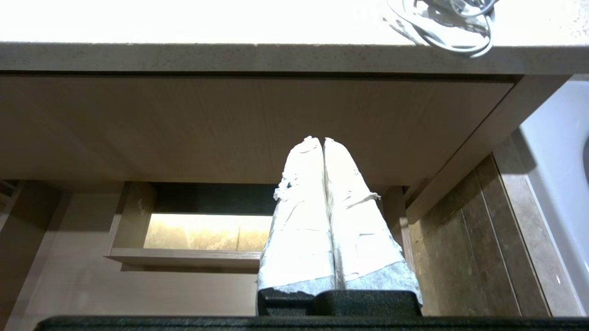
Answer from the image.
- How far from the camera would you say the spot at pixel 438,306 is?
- approx. 757 mm
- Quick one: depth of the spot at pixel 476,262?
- approx. 604 mm
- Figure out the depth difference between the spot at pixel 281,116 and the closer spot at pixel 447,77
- approx. 65 mm
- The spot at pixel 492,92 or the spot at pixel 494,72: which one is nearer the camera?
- the spot at pixel 494,72
